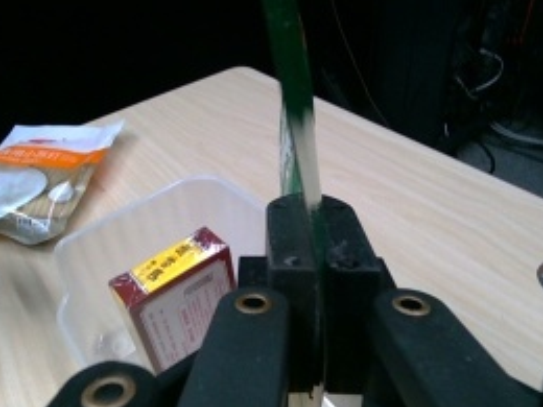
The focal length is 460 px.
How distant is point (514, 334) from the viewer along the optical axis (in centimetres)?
33.1

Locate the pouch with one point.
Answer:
(291,103)

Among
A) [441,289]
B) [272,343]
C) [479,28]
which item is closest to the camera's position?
[272,343]

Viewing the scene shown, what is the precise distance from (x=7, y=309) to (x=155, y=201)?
0.166 metres

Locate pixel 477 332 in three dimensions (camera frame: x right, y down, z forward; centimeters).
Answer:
(14.9, 9.4, 33.4)

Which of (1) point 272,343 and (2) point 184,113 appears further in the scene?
(2) point 184,113

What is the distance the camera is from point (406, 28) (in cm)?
137.8

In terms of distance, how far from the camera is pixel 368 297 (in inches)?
2.96

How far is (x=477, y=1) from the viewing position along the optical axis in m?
1.429

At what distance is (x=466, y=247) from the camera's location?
401 mm

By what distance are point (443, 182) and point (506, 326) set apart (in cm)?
17.6

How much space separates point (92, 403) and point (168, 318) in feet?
0.593

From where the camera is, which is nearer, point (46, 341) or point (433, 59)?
point (46, 341)

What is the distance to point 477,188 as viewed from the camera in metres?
0.463

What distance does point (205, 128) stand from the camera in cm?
59.1

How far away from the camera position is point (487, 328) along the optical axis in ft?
1.103

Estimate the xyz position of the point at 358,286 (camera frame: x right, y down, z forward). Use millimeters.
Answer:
(14, 14, 75)

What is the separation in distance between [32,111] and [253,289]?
94.0cm
